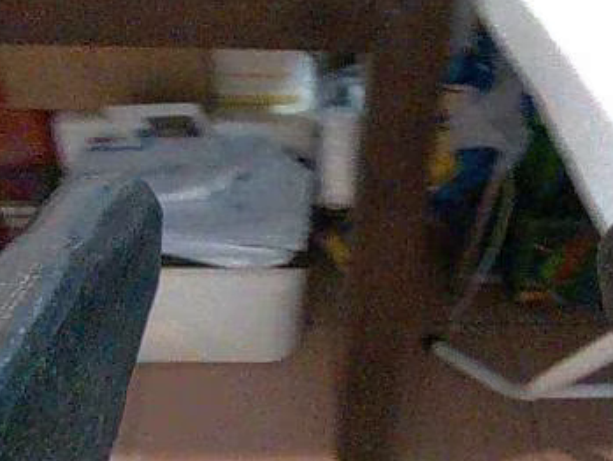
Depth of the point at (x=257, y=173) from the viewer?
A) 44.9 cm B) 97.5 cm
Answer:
B) 97.5 cm
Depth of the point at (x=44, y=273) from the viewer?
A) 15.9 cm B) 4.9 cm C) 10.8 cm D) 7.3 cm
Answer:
D) 7.3 cm
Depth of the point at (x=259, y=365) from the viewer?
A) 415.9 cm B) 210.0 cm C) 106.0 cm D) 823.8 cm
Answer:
C) 106.0 cm
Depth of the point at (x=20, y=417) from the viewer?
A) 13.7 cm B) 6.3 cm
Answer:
B) 6.3 cm
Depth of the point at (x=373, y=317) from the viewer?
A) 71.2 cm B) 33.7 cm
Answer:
A) 71.2 cm
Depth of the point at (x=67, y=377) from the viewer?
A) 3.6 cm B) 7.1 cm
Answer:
B) 7.1 cm
